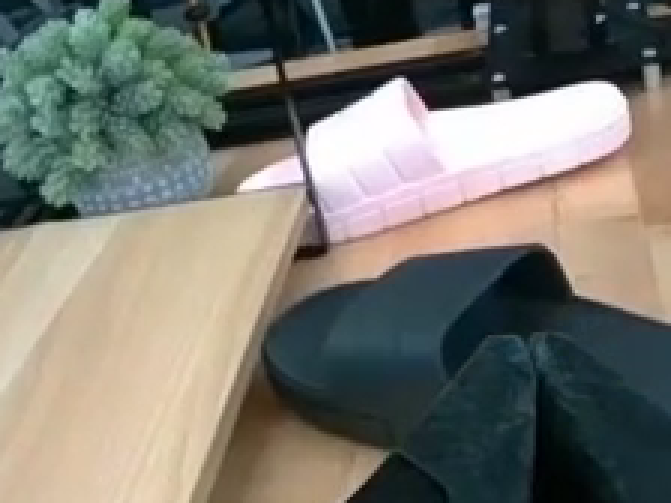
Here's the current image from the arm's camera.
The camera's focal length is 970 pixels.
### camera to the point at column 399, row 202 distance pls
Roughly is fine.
The point at column 399, row 202 sits about 23 inches away.

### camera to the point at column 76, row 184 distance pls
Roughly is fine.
The point at column 76, row 184 sits about 24 inches away.

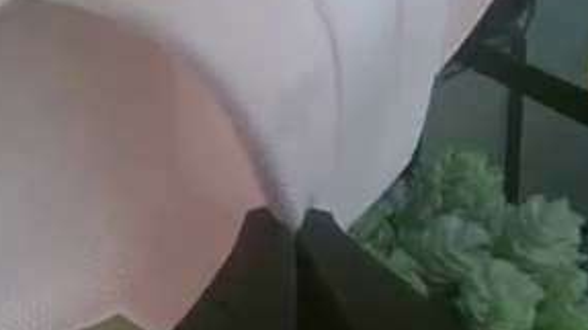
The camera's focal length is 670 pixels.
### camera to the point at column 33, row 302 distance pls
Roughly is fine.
The point at column 33, row 302 sits about 6 inches away.

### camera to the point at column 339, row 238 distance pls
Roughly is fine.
The point at column 339, row 238 sits about 4 inches away.

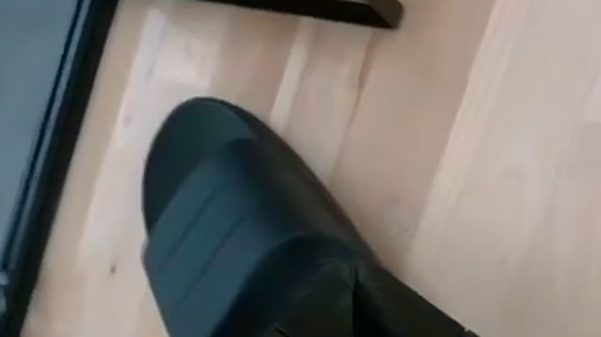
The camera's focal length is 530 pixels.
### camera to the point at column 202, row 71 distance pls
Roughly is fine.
The point at column 202, row 71 sits about 12 inches away.

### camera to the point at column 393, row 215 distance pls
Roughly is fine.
The point at column 393, row 215 sits about 9 inches away.

